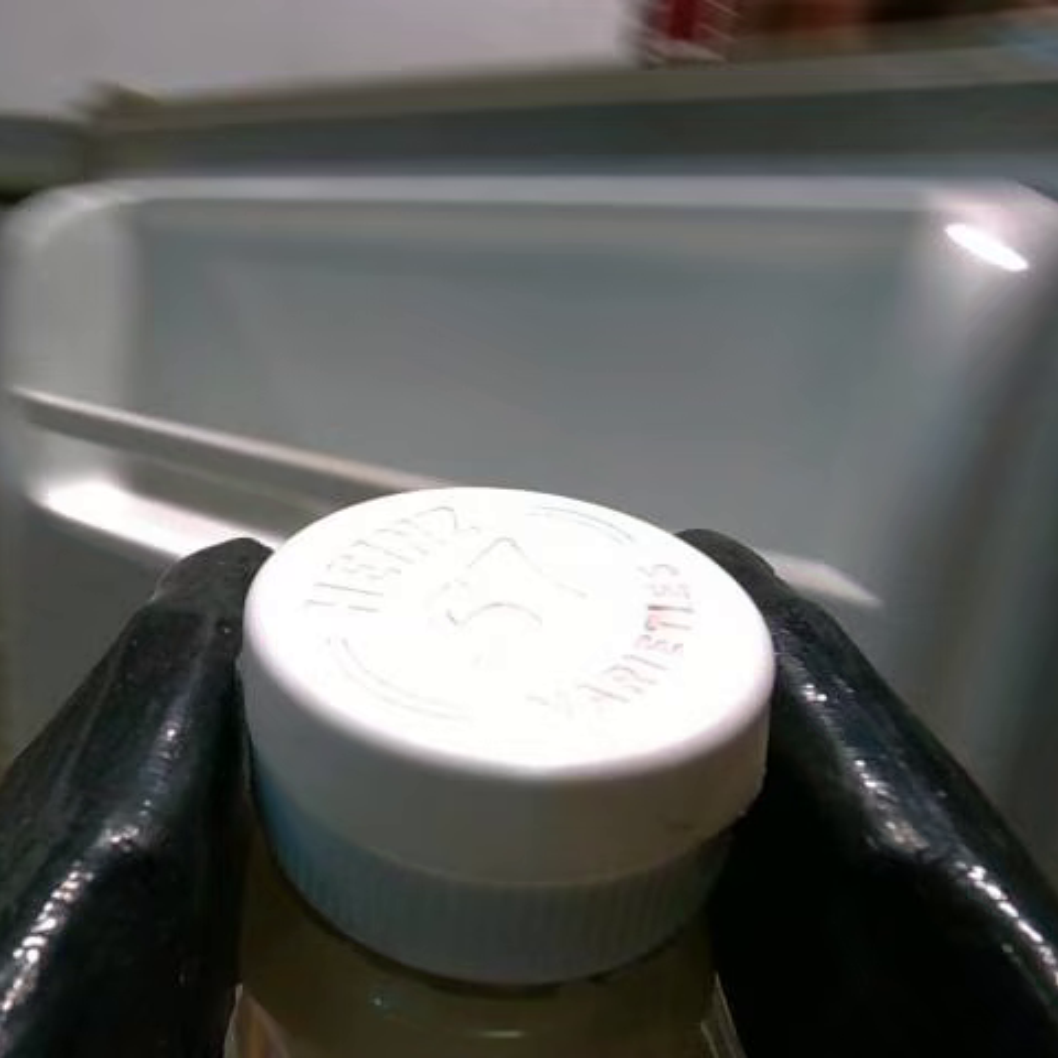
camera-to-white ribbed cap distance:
2 in
